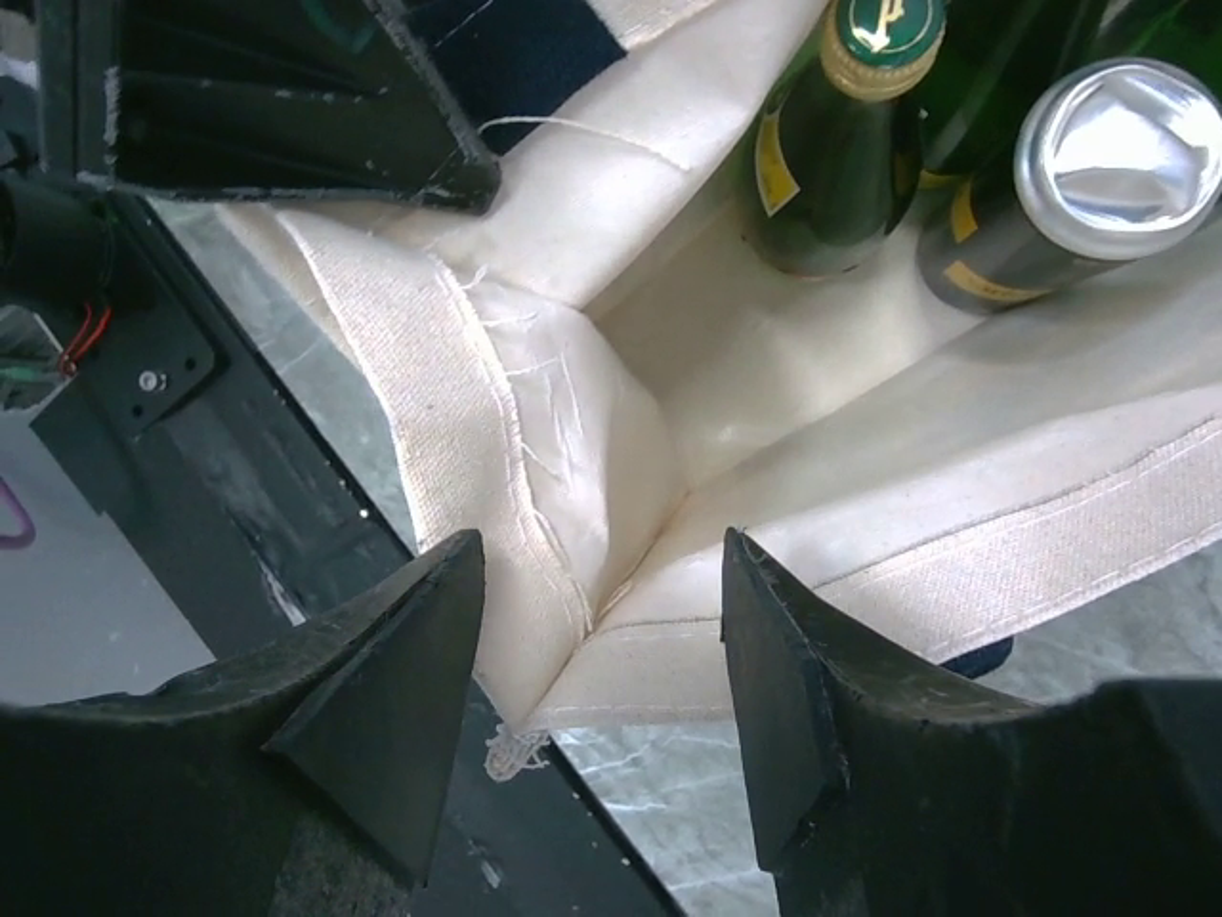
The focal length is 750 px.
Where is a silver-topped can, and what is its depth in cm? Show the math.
Position in the image: (1112, 170)
Edges: (1039, 102), (1101, 273)
Size in pixels = sqrt((1101 - 1039)^2 + (273 - 102)^2) = 182 px
True size: about 5.3 cm
Distance = focal length * true size / size in pixels = 750 * 5.3 / 182 = 21.8 cm
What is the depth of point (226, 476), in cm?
40.3
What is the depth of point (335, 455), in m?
0.40
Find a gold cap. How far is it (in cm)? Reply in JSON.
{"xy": [873, 77], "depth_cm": 18.0}
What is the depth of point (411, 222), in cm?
17.5
